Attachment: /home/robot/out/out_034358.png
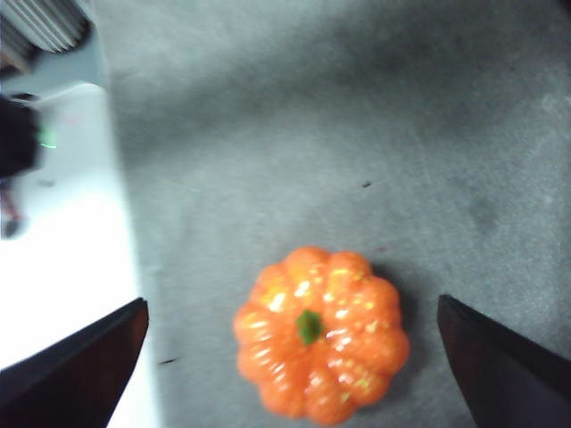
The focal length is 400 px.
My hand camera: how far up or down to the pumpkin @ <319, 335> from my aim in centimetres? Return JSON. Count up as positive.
{"up_cm": -4.5}
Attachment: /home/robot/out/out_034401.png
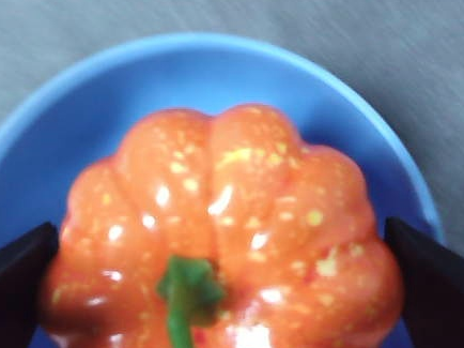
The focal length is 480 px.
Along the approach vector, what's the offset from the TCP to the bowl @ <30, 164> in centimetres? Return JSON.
{"estimate_cm": 3.1}
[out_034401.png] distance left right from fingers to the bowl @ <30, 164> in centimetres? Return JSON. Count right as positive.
{"right_cm": -6.0}
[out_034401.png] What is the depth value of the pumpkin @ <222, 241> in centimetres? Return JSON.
{"estimate_cm": 9.1}
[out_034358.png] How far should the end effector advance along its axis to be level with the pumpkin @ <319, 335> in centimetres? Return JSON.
{"estimate_cm": 4.4}
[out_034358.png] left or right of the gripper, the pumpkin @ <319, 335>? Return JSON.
{"estimate": "right"}
